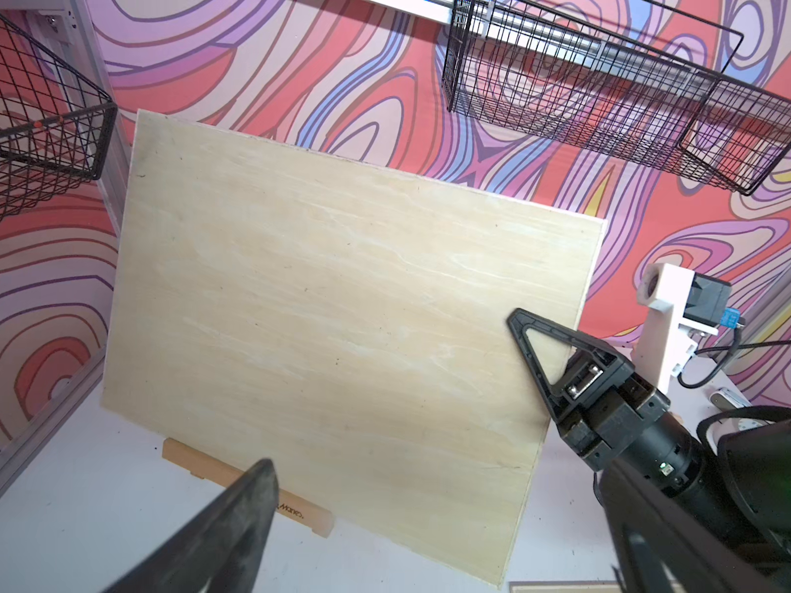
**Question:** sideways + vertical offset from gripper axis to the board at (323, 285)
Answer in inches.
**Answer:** 3.9 inches to the left, then 1.4 inches down

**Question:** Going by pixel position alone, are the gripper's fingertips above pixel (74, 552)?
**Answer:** yes

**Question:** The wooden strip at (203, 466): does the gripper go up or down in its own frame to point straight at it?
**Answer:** down

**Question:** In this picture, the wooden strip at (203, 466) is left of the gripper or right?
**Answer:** left

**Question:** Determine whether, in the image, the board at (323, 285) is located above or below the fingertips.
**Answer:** above

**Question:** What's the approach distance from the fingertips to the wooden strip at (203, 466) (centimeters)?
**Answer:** 16.4 centimeters

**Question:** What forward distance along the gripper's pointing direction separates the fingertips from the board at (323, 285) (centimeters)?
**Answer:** 19.6 centimeters

